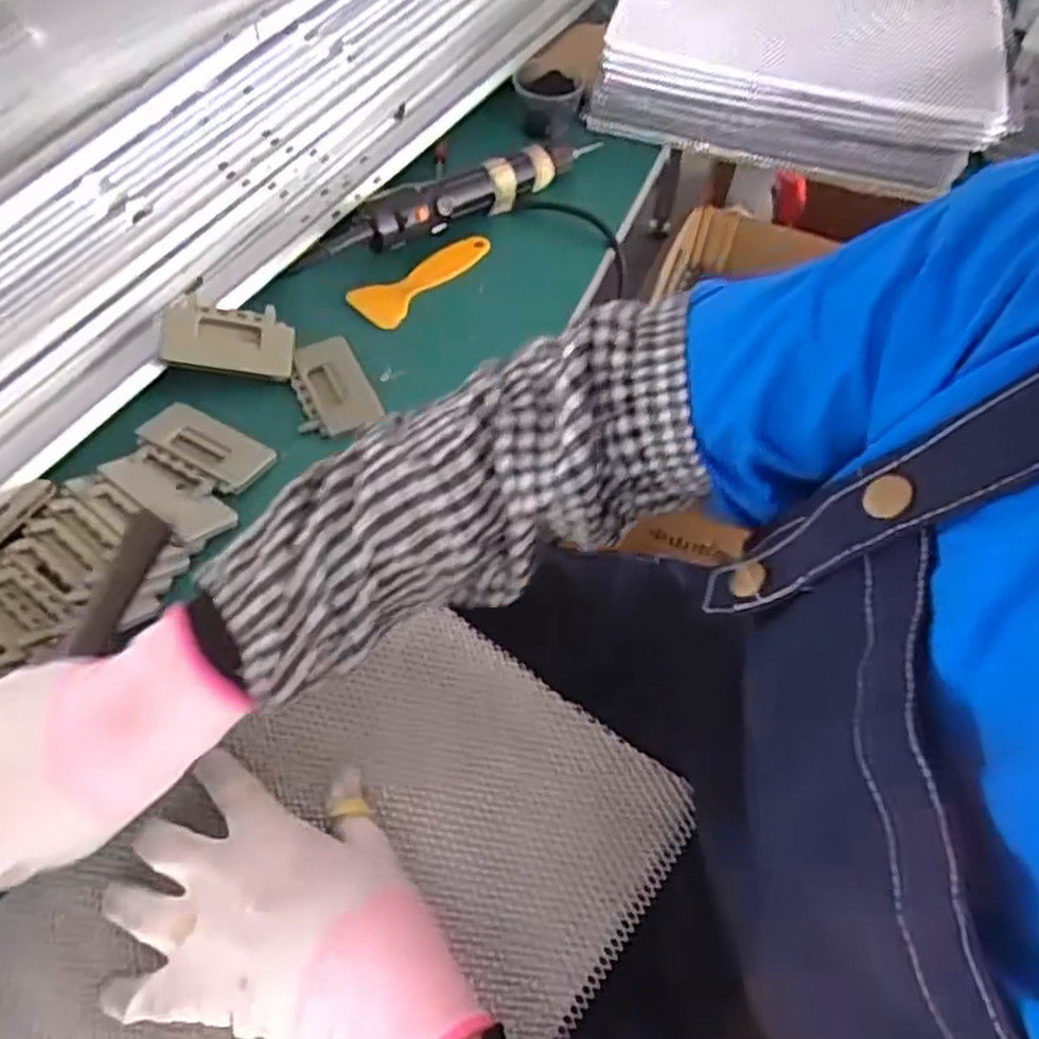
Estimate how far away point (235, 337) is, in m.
0.577
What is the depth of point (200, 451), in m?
0.544
